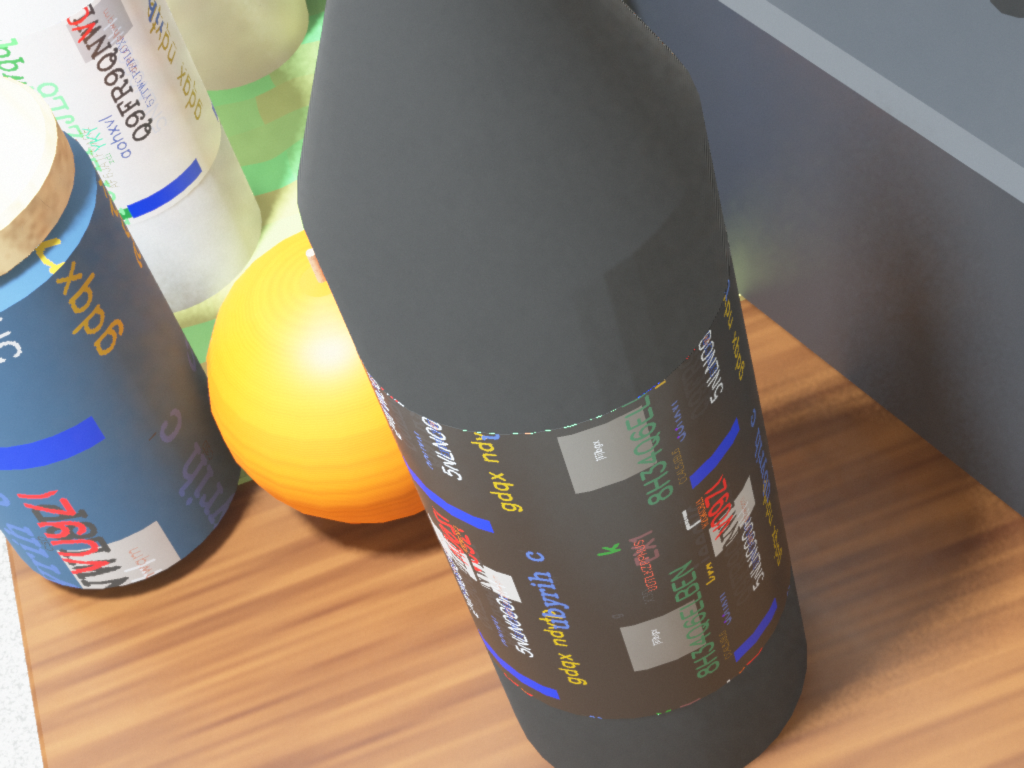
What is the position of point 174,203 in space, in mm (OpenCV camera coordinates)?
(-98, -52, 594)

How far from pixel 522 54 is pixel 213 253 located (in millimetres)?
297

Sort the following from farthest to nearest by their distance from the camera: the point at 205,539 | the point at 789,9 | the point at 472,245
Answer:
the point at 789,9 → the point at 205,539 → the point at 472,245

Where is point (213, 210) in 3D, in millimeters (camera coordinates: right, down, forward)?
(-88, -51, 607)

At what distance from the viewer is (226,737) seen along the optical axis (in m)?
0.530

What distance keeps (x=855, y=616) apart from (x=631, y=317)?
0.178 m

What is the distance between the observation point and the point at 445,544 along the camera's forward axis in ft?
1.440

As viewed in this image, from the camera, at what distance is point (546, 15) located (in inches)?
13.12

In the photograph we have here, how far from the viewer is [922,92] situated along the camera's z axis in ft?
1.999

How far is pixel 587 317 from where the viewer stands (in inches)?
14.05

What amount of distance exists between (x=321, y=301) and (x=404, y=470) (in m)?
0.047

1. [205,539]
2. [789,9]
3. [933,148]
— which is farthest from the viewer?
[789,9]

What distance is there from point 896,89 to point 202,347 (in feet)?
0.806

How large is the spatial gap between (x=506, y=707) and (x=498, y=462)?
14.6 centimetres

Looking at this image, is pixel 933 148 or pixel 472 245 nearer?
pixel 472 245

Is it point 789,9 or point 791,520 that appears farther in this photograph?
point 789,9

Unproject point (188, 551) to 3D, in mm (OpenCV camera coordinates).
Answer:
(-88, 46, 558)

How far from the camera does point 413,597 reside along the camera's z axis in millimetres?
544

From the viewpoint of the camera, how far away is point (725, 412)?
0.404m

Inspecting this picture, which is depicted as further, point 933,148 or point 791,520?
point 791,520

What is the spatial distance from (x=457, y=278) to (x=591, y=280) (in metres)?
0.023

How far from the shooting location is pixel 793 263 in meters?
0.537

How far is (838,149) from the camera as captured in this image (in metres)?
0.476
